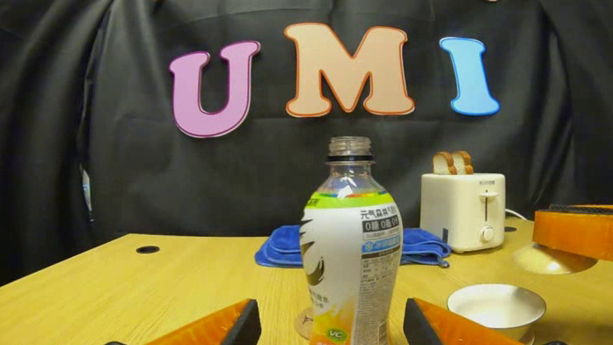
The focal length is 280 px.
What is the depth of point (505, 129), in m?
0.746
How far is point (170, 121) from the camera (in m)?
0.679
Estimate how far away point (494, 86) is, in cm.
76.9
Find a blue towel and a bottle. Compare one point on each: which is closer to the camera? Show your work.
Blue towel: pixel (426, 249), depth ≈ 44.3 cm
Bottle: pixel (352, 231), depth ≈ 14.0 cm
Depths: 14.0 < 44.3
Closer: bottle
